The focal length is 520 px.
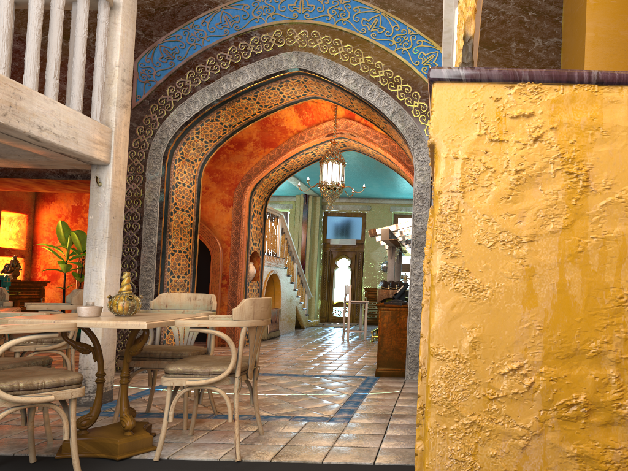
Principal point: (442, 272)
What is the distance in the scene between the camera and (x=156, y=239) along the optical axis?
24.2 feet

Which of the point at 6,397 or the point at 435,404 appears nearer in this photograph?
the point at 435,404

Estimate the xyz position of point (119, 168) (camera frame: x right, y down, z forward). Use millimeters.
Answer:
(-3388, -1095, 5499)

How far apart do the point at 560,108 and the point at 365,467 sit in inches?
116

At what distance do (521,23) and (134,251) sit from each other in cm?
641

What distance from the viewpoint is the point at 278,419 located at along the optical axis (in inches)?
195

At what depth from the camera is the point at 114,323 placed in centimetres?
350

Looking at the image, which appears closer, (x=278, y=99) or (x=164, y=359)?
(x=164, y=359)

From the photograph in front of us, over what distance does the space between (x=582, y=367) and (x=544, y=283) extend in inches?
11.5

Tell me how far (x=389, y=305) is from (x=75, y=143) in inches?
162

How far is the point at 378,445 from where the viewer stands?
4208mm

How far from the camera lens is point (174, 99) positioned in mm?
7531

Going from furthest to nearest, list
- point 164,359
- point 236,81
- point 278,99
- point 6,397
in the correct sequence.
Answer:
point 278,99
point 236,81
point 164,359
point 6,397

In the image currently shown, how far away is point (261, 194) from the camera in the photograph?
11.3m

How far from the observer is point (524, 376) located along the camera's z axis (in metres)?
1.64

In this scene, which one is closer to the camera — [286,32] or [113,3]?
[113,3]

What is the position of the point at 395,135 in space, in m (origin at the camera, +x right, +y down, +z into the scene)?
(-0.72, -2.12, 8.05)

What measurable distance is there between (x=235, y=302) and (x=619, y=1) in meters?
8.54

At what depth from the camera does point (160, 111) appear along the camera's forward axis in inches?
297

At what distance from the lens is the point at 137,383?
6.54m

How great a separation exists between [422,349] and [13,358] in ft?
12.9

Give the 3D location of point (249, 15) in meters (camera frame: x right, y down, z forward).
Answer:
(-2.82, -3.74, 7.58)

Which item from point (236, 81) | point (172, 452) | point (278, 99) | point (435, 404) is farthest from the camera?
point (278, 99)
